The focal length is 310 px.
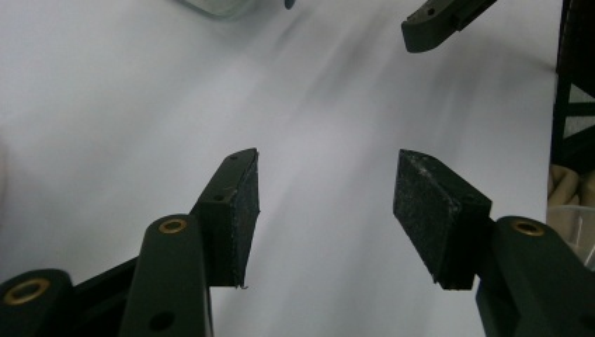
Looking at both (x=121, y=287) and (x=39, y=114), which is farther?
(x=39, y=114)

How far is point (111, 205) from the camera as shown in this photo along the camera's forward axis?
0.157m

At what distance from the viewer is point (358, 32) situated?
0.816ft

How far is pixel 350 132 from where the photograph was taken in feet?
0.689

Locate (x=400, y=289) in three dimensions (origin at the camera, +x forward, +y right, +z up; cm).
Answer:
(17.7, 6.0, -7.1)

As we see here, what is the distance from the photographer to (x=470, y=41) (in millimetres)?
278

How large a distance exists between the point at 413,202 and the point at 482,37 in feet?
0.890

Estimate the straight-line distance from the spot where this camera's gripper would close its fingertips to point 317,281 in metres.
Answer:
0.082

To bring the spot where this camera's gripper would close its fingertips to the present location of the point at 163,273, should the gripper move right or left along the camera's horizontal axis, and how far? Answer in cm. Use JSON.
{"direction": "left", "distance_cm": 3.5}

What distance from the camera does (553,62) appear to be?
0.969ft

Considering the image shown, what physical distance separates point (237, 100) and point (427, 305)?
0.560ft

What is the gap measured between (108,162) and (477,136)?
0.837ft

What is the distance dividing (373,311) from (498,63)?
24.9cm

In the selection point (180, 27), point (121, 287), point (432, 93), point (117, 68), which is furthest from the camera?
point (432, 93)

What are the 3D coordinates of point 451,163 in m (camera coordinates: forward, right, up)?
(0.221, 0.112, 0.004)

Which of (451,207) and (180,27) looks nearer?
(451,207)

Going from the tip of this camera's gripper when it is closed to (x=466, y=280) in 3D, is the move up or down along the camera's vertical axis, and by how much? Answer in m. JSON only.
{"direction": "down", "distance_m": 0.027}

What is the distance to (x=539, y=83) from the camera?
279mm

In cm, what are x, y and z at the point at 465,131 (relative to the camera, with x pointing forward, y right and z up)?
(23.6, 13.1, 2.9)

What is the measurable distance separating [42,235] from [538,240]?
7.53 inches

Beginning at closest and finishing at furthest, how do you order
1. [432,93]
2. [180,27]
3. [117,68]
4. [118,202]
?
[118,202] → [117,68] → [180,27] → [432,93]

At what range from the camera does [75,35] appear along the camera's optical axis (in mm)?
188

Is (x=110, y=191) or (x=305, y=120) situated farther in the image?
(x=305, y=120)

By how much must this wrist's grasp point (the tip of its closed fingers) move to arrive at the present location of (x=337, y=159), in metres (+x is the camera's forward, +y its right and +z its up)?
(0.088, 0.016, 0.008)

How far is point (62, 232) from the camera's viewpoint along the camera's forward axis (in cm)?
14.7

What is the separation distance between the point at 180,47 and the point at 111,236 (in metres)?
0.127

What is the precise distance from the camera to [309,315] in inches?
6.30
